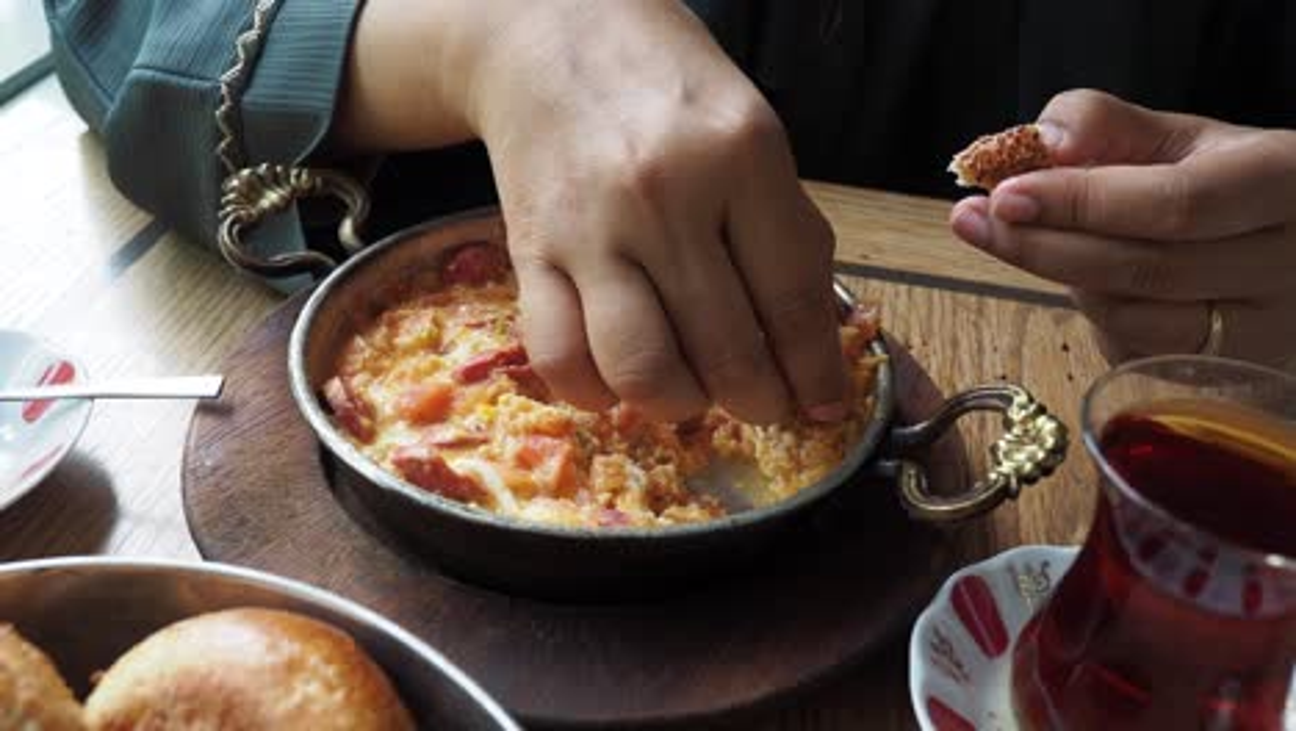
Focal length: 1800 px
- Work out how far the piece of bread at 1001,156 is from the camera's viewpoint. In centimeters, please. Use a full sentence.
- Seen from the camera, the piece of bread at 1001,156 lies at a depth of 57.7 cm.
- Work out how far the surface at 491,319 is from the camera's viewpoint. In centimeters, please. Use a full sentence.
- Seen from the camera, the surface at 491,319 lies at a depth of 62.1 cm.
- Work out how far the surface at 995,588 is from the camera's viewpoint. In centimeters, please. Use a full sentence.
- Seen from the camera, the surface at 995,588 lies at a depth of 50.6 cm.
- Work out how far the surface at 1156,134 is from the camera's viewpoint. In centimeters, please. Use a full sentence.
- Seen from the camera, the surface at 1156,134 lies at a depth of 62.5 cm.
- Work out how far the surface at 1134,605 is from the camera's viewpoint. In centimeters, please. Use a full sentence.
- Seen from the camera, the surface at 1134,605 lies at a depth of 44.9 cm.
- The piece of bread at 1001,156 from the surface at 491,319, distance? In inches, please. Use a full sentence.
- The vector from the piece of bread at 1001,156 to the surface at 491,319 has a length of 7.1 in.
